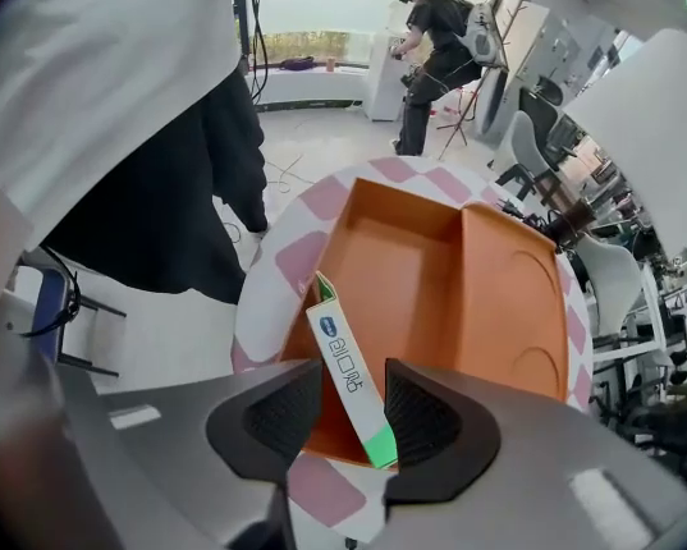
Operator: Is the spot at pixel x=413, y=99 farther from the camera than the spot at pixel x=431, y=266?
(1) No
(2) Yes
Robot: (2)
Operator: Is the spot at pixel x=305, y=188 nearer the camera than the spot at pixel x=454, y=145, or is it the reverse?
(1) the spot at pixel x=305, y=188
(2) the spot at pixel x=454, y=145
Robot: (1)
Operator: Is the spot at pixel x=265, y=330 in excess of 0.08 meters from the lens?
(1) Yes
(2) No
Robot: (1)
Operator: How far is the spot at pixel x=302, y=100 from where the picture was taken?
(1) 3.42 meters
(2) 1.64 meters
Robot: (2)
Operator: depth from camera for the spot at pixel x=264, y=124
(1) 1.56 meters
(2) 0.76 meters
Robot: (1)
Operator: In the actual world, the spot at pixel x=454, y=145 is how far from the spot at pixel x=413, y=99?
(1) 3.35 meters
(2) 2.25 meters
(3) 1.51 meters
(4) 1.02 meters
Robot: (4)
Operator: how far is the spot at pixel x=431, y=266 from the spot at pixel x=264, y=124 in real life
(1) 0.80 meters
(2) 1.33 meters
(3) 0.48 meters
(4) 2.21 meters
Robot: (4)
